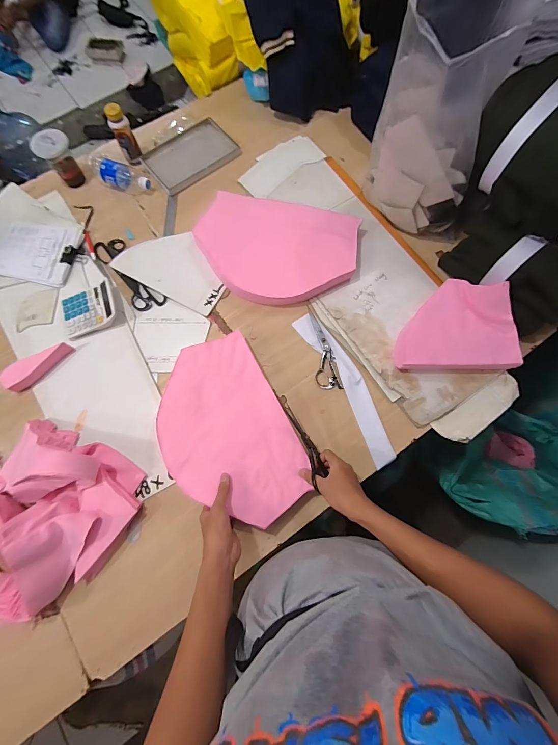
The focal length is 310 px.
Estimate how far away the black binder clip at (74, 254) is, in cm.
82.7
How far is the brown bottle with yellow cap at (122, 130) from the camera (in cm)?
87.0
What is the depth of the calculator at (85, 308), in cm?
77.2
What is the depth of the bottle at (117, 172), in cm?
88.2
